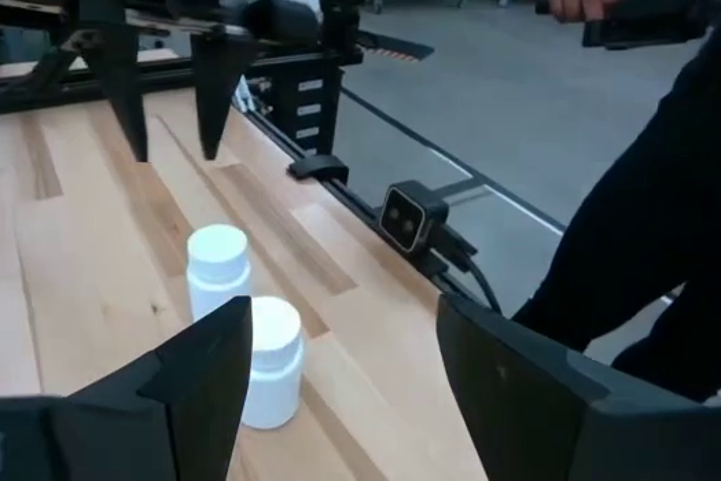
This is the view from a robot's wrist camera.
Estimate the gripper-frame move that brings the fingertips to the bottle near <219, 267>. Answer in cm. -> left 6.3 cm; down 4.9 cm; forward 14.1 cm
